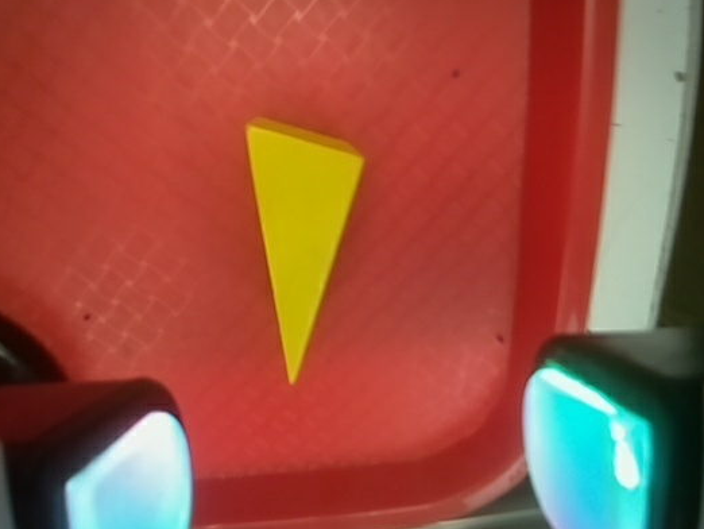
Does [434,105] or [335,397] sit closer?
[434,105]

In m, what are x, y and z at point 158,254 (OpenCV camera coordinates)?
(-0.057, -0.003, 0.131)

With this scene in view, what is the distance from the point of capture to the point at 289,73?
117 millimetres

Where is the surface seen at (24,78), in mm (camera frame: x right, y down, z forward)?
(-88, -50, 111)

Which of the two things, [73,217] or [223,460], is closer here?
[73,217]

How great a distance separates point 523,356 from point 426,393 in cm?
3.5

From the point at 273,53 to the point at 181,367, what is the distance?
100 mm

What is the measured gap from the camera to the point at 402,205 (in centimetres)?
13.2

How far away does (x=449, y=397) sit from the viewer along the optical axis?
6.21 inches

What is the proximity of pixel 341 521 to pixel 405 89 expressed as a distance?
14.6cm

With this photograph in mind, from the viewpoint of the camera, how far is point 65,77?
0.112 meters

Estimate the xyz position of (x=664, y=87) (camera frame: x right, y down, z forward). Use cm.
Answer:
(9.6, -5.4, 12.9)

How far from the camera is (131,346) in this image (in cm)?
14.0

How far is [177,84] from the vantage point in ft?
0.379

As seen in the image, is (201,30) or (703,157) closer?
(201,30)

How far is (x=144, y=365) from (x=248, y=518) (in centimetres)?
6.7

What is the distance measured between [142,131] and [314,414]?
106 millimetres

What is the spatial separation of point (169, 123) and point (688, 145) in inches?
6.27

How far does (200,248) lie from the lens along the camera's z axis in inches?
5.17

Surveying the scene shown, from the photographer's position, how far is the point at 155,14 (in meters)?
0.109

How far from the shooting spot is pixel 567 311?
134 millimetres
